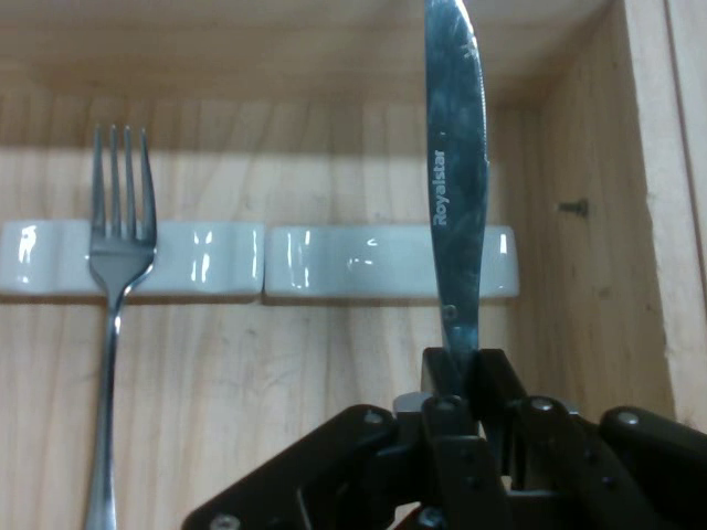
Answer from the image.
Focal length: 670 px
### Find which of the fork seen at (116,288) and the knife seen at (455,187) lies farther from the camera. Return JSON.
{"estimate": "fork"}

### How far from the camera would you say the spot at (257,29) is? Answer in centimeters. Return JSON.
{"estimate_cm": 27.3}

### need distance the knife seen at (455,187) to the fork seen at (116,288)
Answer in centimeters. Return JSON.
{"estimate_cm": 17.1}

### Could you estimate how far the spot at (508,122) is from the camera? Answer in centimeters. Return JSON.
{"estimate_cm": 33.1}

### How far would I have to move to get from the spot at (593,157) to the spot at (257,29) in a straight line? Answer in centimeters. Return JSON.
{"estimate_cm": 14.5}

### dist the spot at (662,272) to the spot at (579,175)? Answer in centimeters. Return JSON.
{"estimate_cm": 7.3}

